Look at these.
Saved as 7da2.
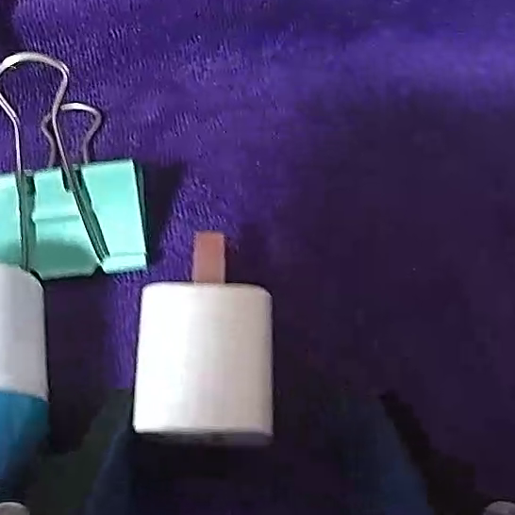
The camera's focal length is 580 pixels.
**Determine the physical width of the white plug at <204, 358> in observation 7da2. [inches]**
1.0

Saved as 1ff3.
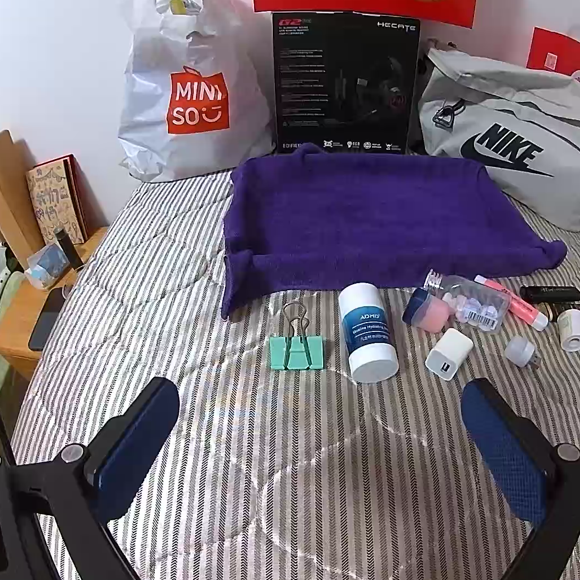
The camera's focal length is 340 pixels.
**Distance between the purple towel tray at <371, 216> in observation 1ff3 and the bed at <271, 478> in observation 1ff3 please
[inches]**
11.9

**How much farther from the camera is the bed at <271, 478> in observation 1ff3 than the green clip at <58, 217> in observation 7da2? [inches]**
2.7

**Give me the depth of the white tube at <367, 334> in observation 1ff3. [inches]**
9.6

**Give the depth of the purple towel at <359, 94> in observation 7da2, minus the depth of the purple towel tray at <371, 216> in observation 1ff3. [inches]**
-8.9

